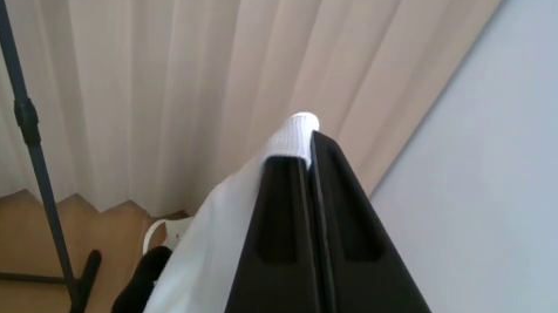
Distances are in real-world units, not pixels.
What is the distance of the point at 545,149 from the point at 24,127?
100.2cm

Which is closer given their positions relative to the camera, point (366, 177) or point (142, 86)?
point (142, 86)

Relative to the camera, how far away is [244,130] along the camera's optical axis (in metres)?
1.231

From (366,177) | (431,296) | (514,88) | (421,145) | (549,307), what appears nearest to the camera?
(549,307)

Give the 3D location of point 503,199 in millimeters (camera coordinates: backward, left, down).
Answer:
(-864, -512, 99)

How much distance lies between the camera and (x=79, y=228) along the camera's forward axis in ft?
4.605

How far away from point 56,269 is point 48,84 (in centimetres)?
62.5

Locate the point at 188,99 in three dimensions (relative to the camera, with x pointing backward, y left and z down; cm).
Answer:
(-113.9, 27.2, -17.2)

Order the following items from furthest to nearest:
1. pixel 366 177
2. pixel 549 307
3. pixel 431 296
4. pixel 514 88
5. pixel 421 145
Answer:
pixel 366 177
pixel 421 145
pixel 431 296
pixel 514 88
pixel 549 307

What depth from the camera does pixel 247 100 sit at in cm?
113.4

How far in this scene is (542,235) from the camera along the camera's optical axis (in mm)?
756

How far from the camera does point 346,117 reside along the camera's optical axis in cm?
120.1

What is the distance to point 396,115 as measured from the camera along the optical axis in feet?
3.974

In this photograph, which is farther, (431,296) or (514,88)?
(431,296)

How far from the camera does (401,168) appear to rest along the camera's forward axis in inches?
51.37

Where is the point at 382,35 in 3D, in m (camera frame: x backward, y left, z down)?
(-1.003, -0.273, -0.317)

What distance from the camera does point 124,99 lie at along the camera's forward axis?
1.174 meters

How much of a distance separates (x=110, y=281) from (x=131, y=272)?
0.074 m

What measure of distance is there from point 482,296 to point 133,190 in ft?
4.008

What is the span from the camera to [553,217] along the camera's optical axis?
73.7 centimetres

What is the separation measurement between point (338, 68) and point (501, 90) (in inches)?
16.13

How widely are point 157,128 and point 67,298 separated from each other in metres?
0.637

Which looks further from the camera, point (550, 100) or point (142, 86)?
point (142, 86)
